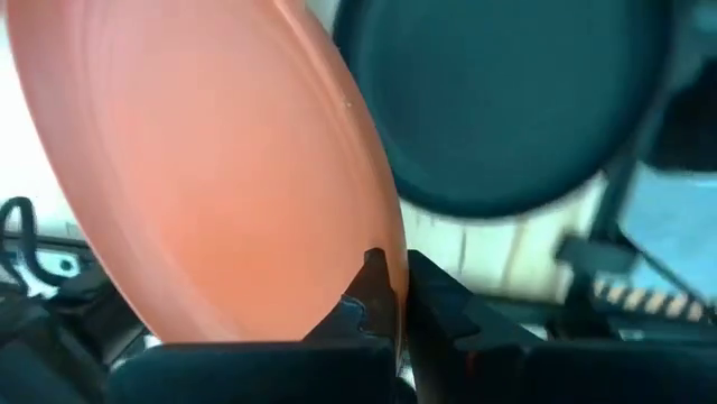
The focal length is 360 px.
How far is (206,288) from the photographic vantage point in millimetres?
167

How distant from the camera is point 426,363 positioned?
2.86 inches

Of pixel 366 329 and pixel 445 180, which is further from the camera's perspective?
pixel 445 180

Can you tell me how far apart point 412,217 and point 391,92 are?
88 millimetres

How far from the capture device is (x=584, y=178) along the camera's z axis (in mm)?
233

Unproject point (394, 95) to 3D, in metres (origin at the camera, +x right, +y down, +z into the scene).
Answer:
(0.021, -0.069, 0.231)

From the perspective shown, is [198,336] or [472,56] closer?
[198,336]

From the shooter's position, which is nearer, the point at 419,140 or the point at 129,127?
the point at 129,127

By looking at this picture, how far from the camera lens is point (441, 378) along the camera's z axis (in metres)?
0.064

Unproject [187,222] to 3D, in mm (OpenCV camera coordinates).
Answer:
(-75, 7, 156)

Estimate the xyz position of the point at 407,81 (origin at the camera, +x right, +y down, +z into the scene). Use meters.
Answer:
(0.029, -0.078, 0.227)

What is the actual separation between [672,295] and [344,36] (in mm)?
294

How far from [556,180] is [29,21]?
0.269 metres

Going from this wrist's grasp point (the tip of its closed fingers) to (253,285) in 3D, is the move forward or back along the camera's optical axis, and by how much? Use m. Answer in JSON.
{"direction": "forward", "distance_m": 0.041}

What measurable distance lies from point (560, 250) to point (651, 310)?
0.276 ft

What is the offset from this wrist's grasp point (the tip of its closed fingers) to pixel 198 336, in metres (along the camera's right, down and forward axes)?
(-0.085, 0.041, 0.056)

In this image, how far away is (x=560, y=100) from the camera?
22.2 cm

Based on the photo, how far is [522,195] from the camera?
240mm

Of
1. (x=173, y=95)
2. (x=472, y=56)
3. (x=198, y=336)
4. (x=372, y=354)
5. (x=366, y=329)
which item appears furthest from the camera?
(x=472, y=56)

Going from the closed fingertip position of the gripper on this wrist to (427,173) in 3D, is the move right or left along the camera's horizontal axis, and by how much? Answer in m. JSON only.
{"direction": "right", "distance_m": 0.033}

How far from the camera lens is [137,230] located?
0.164m

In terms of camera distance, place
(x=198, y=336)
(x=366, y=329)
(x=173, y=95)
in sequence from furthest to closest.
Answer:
(x=198, y=336), (x=173, y=95), (x=366, y=329)

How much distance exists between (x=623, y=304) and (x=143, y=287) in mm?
313

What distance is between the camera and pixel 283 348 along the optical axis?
0.116ft

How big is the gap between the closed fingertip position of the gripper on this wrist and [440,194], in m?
0.145

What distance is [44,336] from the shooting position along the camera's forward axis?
7.82 inches

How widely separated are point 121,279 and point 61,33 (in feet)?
0.327
